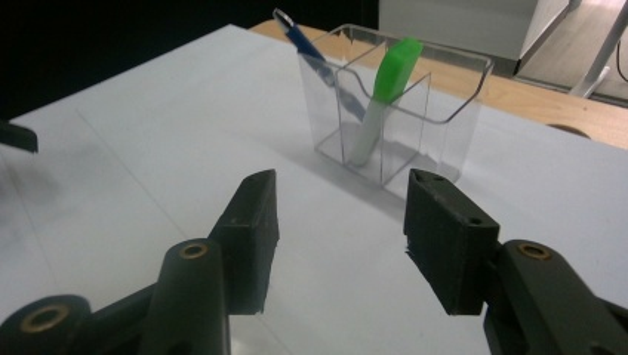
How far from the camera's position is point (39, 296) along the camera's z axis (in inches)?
9.41

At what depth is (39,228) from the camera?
0.949 ft

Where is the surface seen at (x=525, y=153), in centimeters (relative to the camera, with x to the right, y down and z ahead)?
(18.5, -2.1, 28.0)

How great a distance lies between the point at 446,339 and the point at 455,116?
0.429 ft

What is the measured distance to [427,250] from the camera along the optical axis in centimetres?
8.8

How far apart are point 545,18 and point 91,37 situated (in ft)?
6.237

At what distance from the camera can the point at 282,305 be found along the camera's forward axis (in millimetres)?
212

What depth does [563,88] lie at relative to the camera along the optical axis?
4.577ft

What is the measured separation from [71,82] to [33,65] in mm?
97

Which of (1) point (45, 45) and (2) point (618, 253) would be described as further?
(1) point (45, 45)

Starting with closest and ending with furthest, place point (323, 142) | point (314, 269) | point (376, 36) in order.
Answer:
point (314, 269) → point (376, 36) → point (323, 142)

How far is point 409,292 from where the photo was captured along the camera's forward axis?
8.17 inches

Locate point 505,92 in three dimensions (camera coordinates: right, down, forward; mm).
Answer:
(228, -100, 380)

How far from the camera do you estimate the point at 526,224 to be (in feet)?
0.758

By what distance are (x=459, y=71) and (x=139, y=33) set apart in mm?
1167

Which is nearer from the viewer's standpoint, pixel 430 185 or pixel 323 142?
pixel 430 185

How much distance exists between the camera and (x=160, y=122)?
15.34 inches

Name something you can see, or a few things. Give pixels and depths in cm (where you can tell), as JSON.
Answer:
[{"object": "clear plastic holder", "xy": [393, 104]}, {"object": "blue pen", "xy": [314, 56], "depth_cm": 24.6}]
